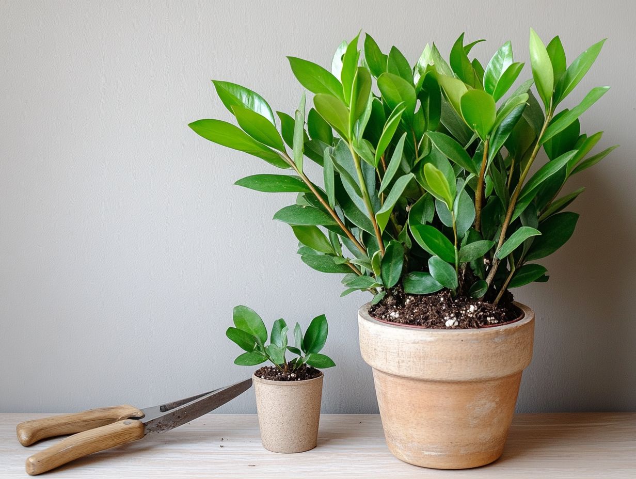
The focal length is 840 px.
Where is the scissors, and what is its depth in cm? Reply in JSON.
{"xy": [113, 426], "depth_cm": 92.2}
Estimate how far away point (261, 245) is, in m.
1.08
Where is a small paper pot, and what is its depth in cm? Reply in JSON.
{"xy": [288, 413], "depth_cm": 92.7}
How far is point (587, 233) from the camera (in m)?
1.07
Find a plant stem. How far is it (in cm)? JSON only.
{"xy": [516, 196], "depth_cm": 87.6}
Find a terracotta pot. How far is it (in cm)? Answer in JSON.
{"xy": [447, 387], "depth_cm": 85.4}
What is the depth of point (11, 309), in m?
1.08
